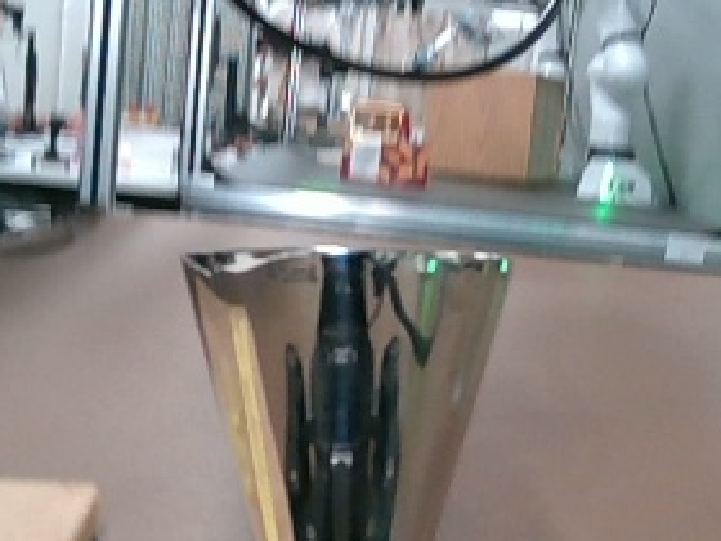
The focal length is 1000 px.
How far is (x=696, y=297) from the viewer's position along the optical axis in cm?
116.6

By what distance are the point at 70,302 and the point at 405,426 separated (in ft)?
2.437

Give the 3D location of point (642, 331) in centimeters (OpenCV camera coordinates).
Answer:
(26.6, 5.7, 93.0)

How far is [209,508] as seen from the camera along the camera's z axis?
438 millimetres

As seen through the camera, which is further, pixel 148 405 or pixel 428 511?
pixel 148 405

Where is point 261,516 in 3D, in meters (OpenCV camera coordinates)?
(-0.012, 0.029, 0.121)

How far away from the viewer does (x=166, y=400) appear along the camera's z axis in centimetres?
58.4

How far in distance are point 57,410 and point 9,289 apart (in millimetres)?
327

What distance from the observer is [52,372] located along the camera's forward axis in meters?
0.616

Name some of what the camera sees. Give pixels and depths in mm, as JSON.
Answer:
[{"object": "steel cup", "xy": [346, 403], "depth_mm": 112}]

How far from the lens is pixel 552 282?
47.13 inches

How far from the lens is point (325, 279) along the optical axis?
0.110 metres

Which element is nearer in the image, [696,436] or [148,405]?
[148,405]

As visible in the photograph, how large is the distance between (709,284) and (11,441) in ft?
3.382

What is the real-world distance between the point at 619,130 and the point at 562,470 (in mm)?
2186

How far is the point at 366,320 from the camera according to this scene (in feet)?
0.363

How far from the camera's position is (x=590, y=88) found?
262.5 cm

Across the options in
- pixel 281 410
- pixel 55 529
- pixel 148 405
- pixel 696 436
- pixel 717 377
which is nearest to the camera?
pixel 281 410
